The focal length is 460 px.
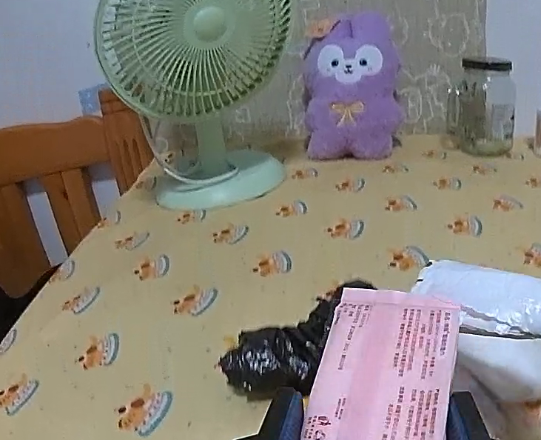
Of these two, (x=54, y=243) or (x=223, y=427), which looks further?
(x=54, y=243)

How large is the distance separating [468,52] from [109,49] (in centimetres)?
53.1

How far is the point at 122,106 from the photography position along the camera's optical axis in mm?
702

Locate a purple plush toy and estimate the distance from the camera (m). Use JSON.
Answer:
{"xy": [353, 87], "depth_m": 0.595}

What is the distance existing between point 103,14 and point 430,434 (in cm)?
43.9

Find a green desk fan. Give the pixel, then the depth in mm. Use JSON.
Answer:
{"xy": [194, 61], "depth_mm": 430}

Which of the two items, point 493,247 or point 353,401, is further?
point 493,247

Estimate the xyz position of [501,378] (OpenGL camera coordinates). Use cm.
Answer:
(10.9, -7.5, -18.8)

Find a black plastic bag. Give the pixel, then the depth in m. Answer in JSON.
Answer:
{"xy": [275, 350], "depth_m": 0.249}

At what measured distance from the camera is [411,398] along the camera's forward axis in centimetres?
10.8

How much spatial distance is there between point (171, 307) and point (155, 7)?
28.2 cm

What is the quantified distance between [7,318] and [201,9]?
67.4 cm

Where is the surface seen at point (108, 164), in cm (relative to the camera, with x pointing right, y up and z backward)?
(-29.3, 10.3, -78.0)

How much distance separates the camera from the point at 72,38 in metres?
0.696

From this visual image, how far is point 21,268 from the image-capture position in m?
0.873

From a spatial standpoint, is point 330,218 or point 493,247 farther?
point 330,218

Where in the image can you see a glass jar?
(489, 106)

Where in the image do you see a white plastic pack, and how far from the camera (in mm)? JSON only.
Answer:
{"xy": [501, 302], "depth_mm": 125}

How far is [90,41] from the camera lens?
2.282 feet

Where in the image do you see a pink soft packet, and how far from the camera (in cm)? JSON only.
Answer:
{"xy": [375, 432], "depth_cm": 10.3}

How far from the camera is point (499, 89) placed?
55.3 cm

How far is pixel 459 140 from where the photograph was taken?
618 millimetres

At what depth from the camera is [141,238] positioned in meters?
0.490
